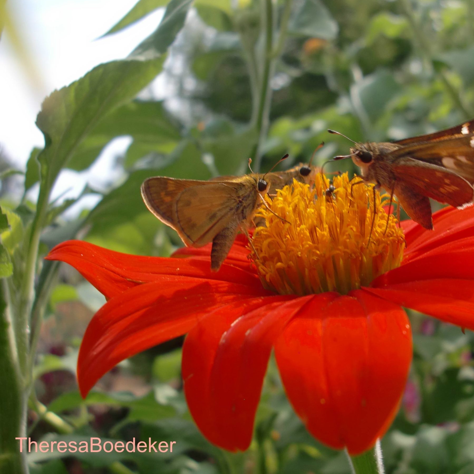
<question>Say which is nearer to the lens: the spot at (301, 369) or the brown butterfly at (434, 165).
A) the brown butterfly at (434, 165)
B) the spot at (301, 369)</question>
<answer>B</answer>
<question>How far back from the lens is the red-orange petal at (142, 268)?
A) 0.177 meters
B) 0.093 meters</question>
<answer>B</answer>
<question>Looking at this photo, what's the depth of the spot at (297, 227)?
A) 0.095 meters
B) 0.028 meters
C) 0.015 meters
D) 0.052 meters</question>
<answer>A</answer>
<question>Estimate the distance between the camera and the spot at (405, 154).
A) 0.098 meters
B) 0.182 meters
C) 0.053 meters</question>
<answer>A</answer>
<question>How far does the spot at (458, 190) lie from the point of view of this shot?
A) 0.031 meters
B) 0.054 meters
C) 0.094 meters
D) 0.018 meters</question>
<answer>C</answer>
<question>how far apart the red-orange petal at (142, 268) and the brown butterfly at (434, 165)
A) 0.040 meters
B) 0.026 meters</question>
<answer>A</answer>
